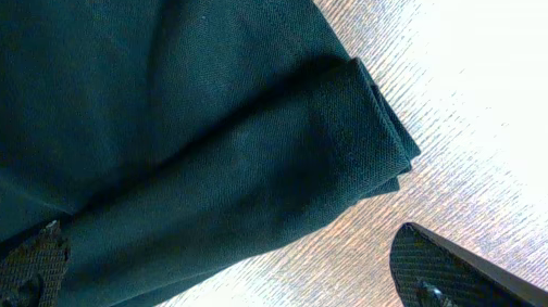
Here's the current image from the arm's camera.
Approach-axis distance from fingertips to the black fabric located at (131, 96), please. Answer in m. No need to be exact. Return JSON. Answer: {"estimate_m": 0.10}
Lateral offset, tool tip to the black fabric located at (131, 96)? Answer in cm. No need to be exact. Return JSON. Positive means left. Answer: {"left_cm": 5}
